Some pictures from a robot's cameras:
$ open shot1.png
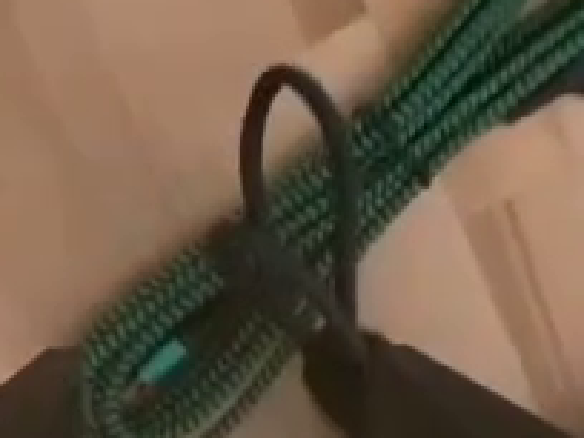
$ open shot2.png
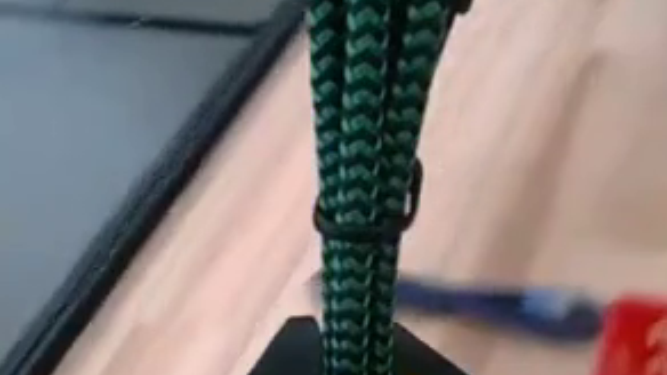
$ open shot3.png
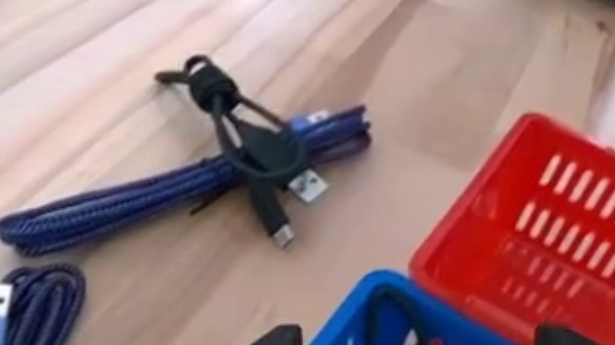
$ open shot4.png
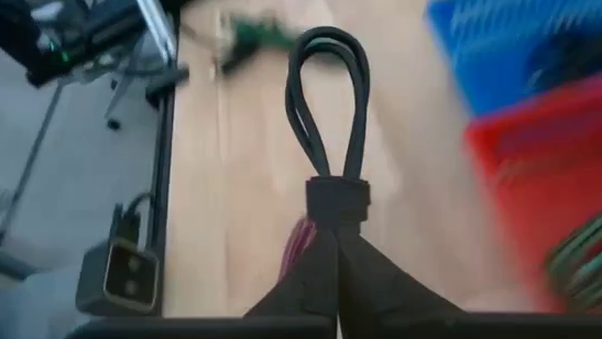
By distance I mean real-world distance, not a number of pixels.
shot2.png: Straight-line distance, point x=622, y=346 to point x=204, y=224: 314 mm.
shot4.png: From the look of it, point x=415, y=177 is 239 mm from the camera.
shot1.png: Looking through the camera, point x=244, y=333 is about 186 mm away.
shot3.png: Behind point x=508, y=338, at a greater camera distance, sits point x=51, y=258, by 76 mm.
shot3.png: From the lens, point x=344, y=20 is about 404 mm away.
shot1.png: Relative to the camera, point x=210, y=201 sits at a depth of 181 mm.
